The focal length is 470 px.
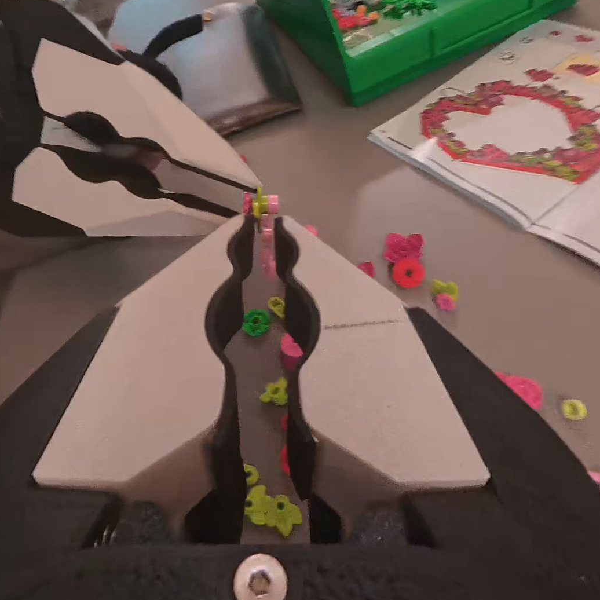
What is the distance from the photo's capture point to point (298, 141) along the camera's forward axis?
34.6 cm

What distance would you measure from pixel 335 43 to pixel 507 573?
1.013ft

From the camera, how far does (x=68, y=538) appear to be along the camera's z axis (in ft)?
0.193

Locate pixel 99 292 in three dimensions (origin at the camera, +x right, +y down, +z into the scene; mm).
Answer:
(-139, -8, 309)

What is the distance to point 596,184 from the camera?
10.24 inches

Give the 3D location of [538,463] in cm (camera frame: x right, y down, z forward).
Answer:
(3.3, 2.2, 7.2)

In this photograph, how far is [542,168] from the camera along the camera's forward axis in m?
0.274

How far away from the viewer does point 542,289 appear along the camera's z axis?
239 mm

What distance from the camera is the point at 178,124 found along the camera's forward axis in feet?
0.482

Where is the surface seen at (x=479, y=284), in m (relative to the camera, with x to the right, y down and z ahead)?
(0.090, -0.010, 0.248)

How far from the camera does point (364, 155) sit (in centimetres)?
32.0

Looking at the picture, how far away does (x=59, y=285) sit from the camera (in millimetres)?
322

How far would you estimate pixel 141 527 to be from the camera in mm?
60
